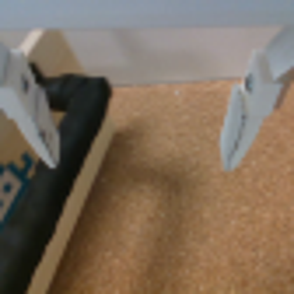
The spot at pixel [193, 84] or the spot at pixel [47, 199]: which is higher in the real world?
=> spot at pixel [47, 199]
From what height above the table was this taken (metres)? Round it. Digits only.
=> 0.34
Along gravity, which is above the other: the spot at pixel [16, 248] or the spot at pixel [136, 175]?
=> spot at pixel [16, 248]
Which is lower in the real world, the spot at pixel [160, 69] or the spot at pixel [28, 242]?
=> spot at pixel [160, 69]
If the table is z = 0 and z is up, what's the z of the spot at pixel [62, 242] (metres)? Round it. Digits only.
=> 0.02
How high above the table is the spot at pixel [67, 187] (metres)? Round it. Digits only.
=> 0.15
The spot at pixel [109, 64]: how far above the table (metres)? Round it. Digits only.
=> 0.04
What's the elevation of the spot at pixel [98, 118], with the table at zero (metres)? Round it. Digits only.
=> 0.15
